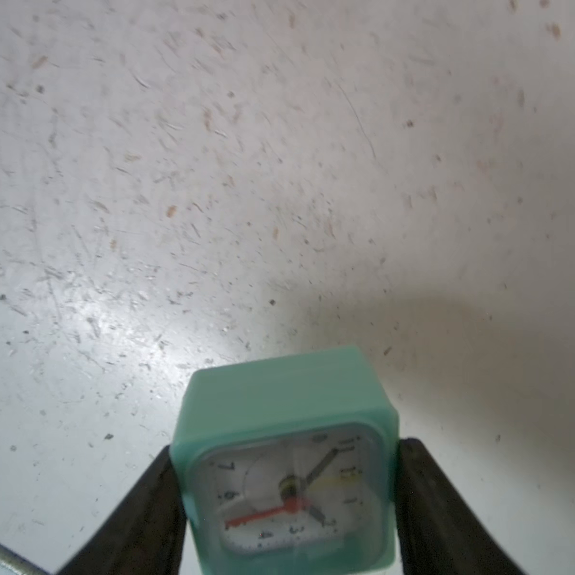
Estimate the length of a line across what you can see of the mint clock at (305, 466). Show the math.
Physical size ≈ 5.4 cm
Edges: (180, 486), (396, 452)
Size in the image = √((396 − 180)² + (486 − 452)²) = 219 px
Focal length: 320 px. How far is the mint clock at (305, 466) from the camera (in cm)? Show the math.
Distance from the camera = focal length × physical size / size in the image = 320 × 5.4 / 219 = 7.9 cm
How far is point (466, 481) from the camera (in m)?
0.18
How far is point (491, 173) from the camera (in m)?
0.17
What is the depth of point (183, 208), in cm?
16.7
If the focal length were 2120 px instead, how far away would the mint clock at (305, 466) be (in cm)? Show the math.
Distance from the camera = focal length × physical size / size in the image = 2120 × 5.4 / 219 = 52.3 cm
